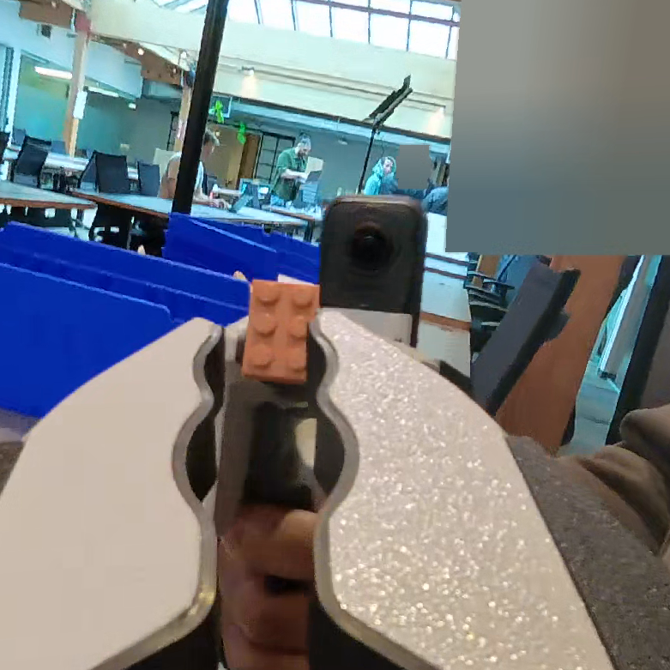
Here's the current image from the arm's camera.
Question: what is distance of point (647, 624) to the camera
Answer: I'd estimate 7.2 cm.

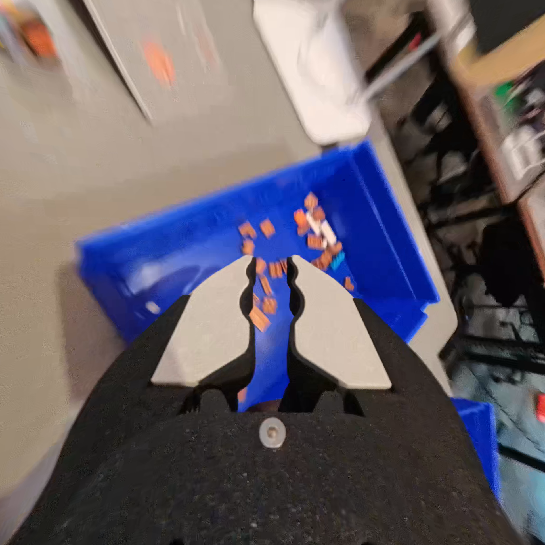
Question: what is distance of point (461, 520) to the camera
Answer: I'd estimate 3.9 cm.

